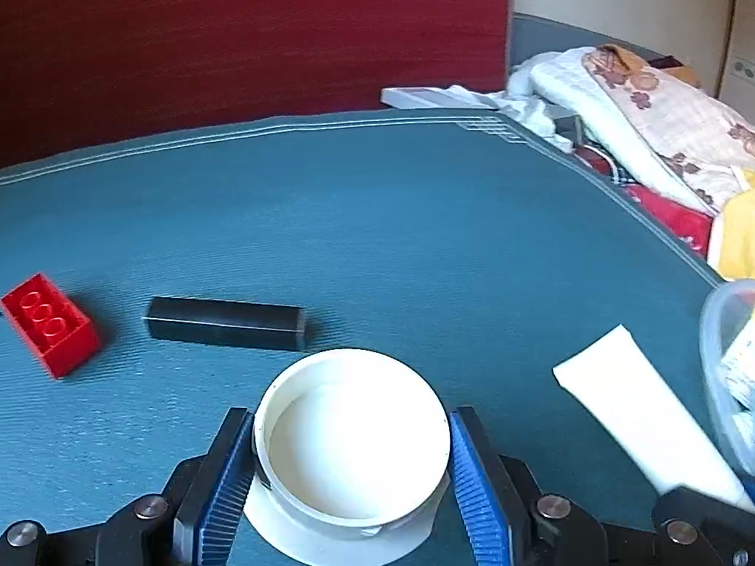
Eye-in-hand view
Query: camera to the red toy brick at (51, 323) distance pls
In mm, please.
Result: 199 mm
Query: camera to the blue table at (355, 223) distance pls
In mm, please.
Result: 320 mm
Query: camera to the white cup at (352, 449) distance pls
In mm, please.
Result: 116 mm
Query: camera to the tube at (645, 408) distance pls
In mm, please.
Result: 136 mm
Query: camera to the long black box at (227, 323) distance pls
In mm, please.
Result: 215 mm
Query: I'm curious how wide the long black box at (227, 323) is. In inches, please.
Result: 0.9 in
